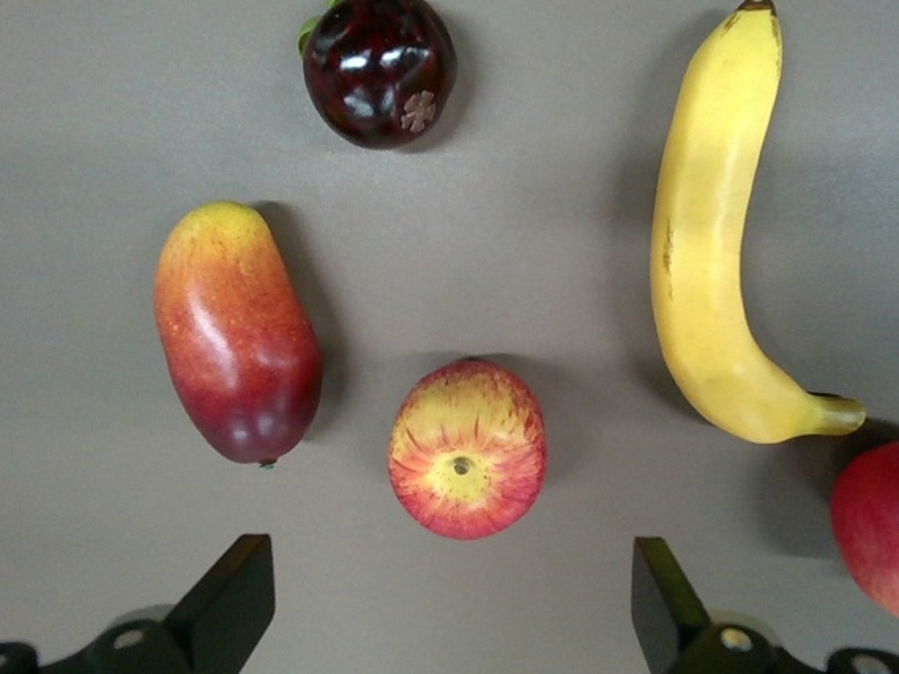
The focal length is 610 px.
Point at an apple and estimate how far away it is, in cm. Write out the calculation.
Location: (466, 453)
Endpoints: (390, 449), (546, 449)
Apparent size = 546 - 390 = 156 px
True size: about 6.6 cm
Distance from the camera = focal length * true size / apparent size = 610 * 6.6 / 156 = 25.8 cm
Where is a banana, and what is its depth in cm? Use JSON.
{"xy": [740, 390], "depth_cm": 25.8}
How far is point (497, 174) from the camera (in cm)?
28.1
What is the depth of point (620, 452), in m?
0.311
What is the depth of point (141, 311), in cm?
31.9
